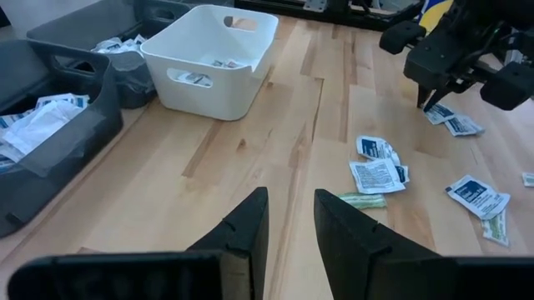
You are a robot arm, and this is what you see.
> How much lateral travel brings the tool tip in line with the white packet near (476, 195)? Reply in plain English.
Around 0.221 m right.
> How far off is the dark bin near (34, 77) from the hand's fingertips? Reply in plain English.
Around 0.391 m to the dark bin near (34, 77).
> Ignoring left-right and up-down, how far ahead of the fingers along the gripper's axis is the white packet near (476, 195)? Reply in plain English.
0.170 m more.
